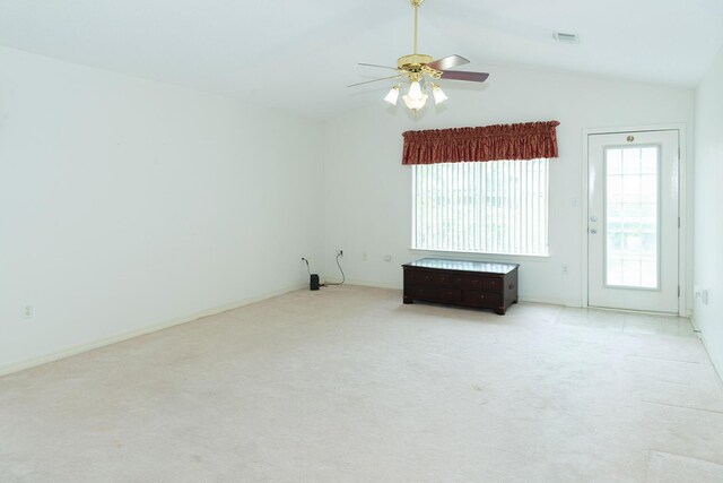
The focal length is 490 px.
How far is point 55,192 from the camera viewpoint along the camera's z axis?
4070 mm

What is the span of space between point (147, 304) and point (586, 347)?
4183mm

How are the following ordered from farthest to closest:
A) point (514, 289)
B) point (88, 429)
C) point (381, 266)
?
point (381, 266) → point (514, 289) → point (88, 429)

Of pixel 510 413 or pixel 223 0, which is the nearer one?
pixel 510 413

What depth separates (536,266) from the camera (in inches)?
240

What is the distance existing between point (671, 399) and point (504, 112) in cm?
400

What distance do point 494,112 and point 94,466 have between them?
5577 mm

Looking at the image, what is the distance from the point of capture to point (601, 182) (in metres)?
5.64

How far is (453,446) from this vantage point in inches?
103

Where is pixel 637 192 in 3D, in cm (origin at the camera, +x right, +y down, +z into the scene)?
(309, -54, 545)

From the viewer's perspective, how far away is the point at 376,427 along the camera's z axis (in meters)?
2.84

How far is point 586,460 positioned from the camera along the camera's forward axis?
8.04 feet

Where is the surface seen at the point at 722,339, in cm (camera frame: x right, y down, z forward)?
(260, 71, 351)

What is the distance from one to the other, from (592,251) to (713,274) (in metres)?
1.86

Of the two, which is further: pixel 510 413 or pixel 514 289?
pixel 514 289

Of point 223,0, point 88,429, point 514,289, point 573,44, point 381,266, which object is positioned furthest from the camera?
point 381,266

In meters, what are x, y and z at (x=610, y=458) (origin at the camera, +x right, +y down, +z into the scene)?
(1.26, 1.10, 2.47)

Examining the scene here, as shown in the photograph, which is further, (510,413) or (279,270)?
(279,270)

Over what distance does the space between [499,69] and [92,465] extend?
5.83 metres

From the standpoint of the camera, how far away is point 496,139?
6129 mm

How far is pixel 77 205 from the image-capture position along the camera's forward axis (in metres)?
4.23

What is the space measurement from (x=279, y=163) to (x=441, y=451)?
4.87m

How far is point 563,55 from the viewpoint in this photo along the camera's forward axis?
4.93m
